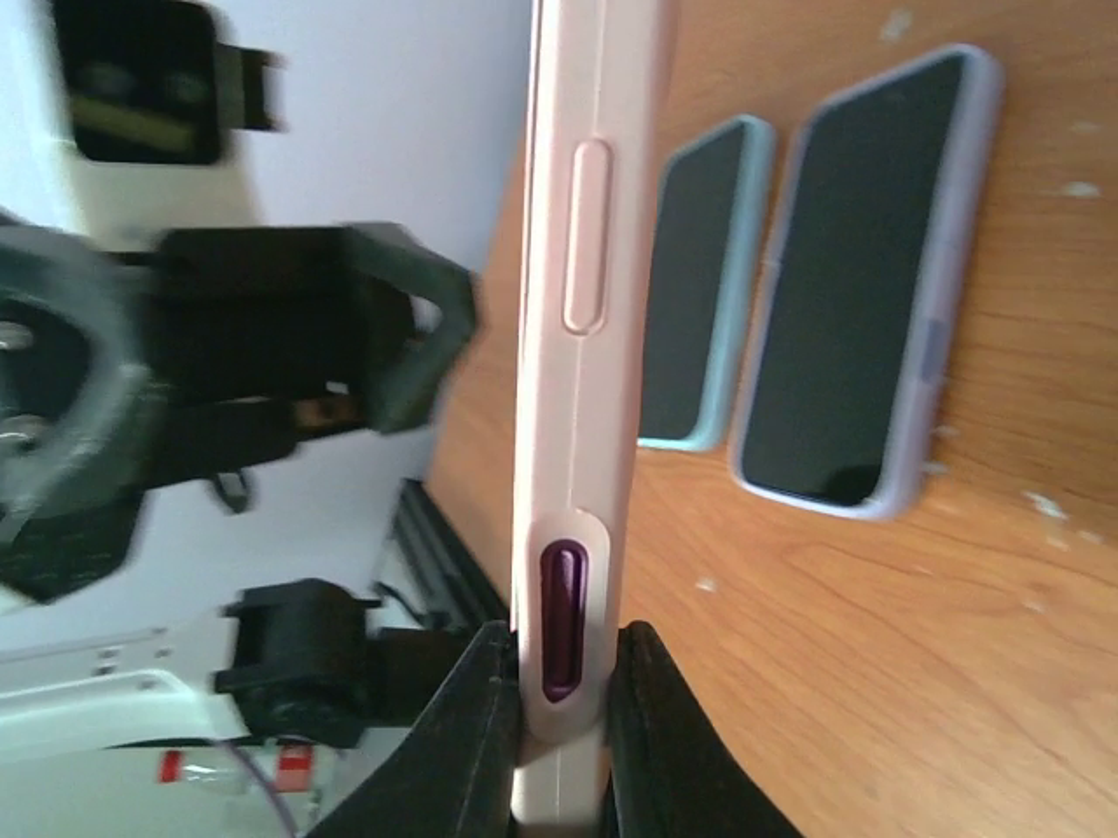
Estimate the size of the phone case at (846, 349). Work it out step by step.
Actual span ~ 15.3 cm
Endpoints: (813, 511), (907, 63)
Span in pixels = sqrt((907 - 813)**2 + (511 - 63)**2) = 458 px
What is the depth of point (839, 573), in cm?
22.4
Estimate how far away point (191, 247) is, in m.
0.183
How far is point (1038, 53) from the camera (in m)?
0.198
